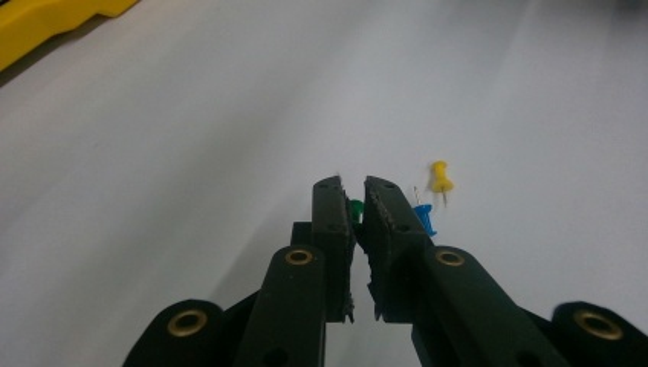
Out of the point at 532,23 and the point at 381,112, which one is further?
the point at 532,23

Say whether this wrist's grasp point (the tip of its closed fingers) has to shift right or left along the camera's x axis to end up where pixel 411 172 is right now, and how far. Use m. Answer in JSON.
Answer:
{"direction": "right", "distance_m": 0.032}

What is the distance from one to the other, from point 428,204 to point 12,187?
0.571ft

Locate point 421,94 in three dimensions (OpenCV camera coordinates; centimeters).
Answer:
(5.3, -4.9, 18.0)

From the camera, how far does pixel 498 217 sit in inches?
5.89

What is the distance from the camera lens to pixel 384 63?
188 millimetres

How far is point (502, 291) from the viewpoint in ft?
0.202

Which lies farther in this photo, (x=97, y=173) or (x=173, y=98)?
(x=173, y=98)

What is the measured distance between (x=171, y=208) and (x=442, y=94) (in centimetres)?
14.8

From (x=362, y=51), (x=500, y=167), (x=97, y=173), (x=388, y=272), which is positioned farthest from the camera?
(x=362, y=51)

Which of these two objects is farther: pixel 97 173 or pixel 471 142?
pixel 471 142

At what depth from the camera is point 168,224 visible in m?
0.135

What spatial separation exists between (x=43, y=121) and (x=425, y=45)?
20.4 cm

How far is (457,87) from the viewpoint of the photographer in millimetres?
185

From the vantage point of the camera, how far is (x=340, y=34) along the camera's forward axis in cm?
19.6

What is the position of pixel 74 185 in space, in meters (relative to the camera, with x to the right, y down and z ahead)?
(-0.106, 0.001, 0.139)

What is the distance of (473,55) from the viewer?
0.650 feet

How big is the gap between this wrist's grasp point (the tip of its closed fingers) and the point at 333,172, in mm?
42

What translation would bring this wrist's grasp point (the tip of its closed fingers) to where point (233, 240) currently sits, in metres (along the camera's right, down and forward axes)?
(-0.046, 0.016, 0.021)

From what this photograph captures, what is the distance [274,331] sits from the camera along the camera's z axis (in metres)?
0.053

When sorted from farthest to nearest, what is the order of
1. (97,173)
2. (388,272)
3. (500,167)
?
(500,167) > (97,173) > (388,272)

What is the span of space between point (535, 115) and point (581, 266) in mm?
83

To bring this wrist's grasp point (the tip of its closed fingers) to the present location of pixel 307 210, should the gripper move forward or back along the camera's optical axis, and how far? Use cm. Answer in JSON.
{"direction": "forward", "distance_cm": 3.0}

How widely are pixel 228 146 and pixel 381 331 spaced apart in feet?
0.337

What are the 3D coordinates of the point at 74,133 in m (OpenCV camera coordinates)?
(-0.114, -0.023, 0.151)

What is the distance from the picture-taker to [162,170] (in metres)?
0.146

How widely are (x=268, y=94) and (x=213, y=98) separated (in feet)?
0.090
